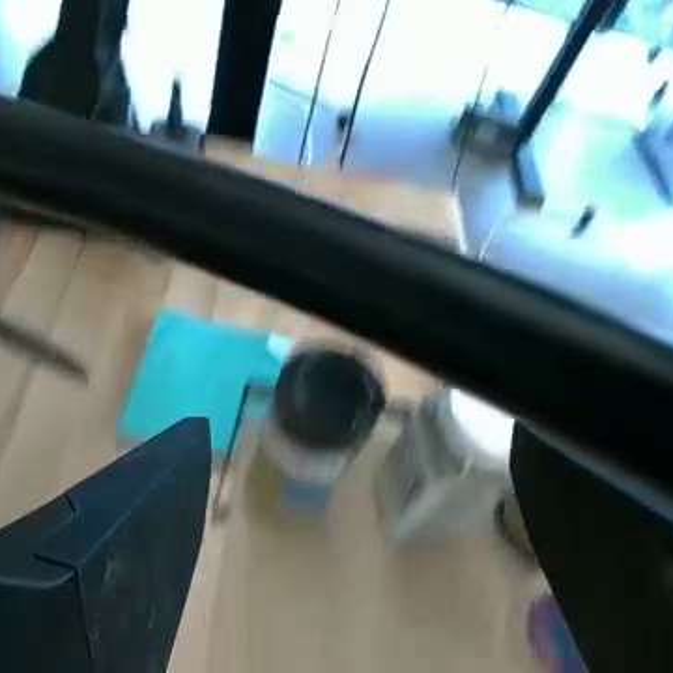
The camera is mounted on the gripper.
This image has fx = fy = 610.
Sweeping across the picture rightward, which of the black-lidded jar at (324, 397) or the white jar at (434, 466) gets touched last?
the white jar
To shift a zoomed-in viewing window from the black-lidded jar at (324, 397) over to the white jar at (434, 466), would the window move right or left?
right
